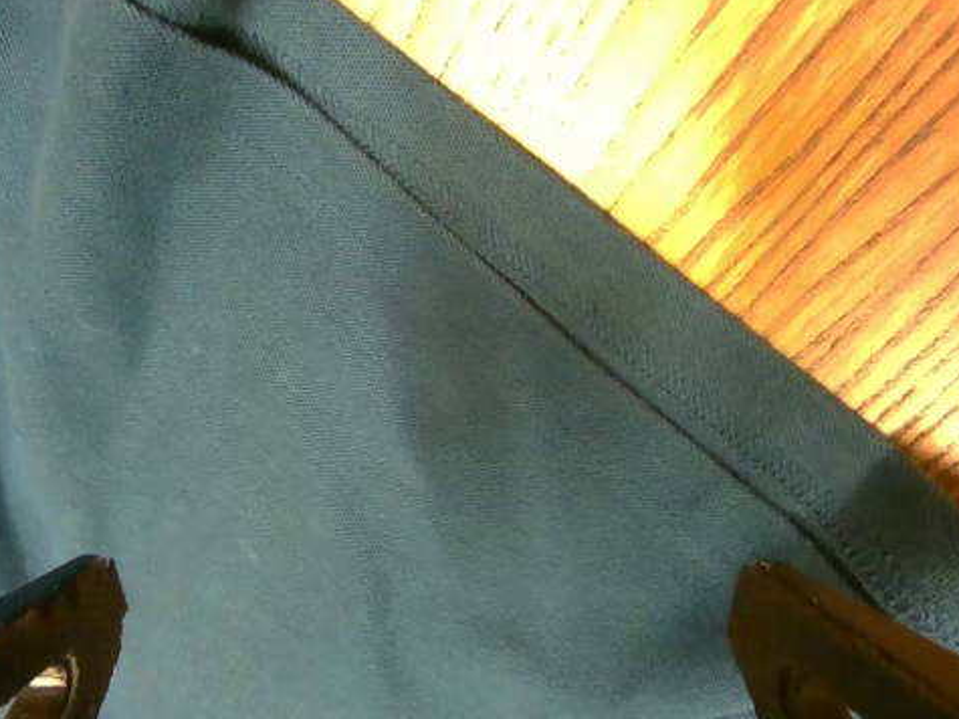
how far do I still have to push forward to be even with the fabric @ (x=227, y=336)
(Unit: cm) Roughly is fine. about 10cm
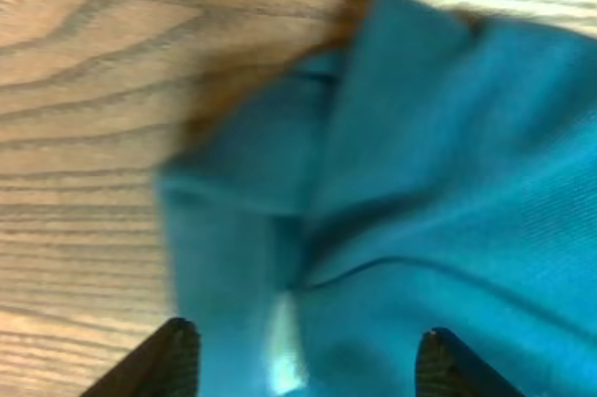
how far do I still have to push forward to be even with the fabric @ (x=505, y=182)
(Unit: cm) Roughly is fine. about 7cm
